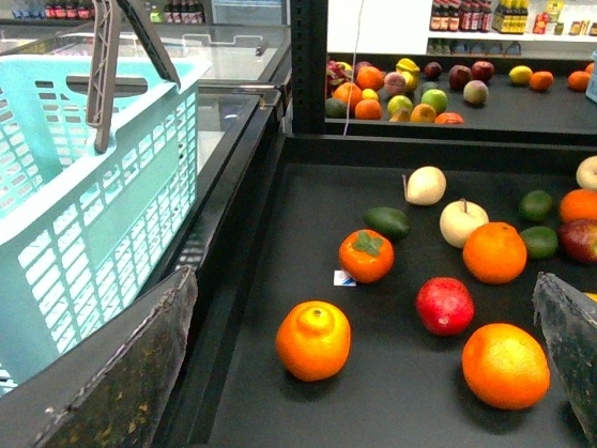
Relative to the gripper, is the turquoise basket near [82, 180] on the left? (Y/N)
Y
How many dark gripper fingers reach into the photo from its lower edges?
Two dark gripper fingers reach into the photo.
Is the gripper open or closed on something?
Open, holding nothing
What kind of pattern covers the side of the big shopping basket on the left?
Its side is covered with a grid of small holes.
